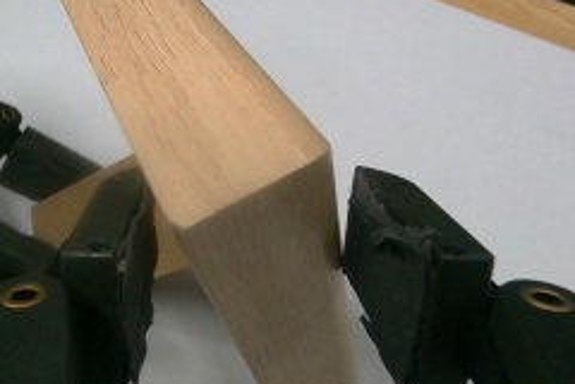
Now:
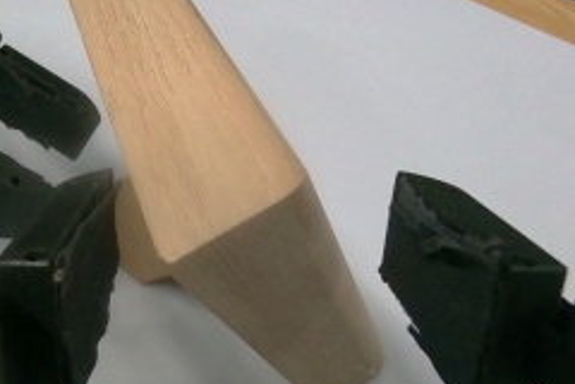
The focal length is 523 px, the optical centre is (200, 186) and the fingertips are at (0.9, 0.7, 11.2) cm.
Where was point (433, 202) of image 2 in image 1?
[383, 195]
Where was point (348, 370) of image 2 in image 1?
out of view
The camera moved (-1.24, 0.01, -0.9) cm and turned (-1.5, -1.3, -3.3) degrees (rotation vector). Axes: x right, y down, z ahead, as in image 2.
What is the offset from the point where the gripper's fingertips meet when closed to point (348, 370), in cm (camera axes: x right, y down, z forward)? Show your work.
In image 1: out of view, so can't triangulate
Depth by eye: about 16.2 cm
Right of the camera = (x - centre x) * depth / focal length = (348 - 200) * 16.2 / 523 = 4.6 cm
Down from the camera = (y - centre y) * depth / focal length = (370 - 186) * 16.2 / 523 = 5.7 cm
From the fingertips = (right, down, depth) - fingertips = (4.6, 5.7, 16.2) - (0.9, 0.7, 11.2) = (3.7, 5.0, 5.0) cm
Would closing now pinch that exact spot? no
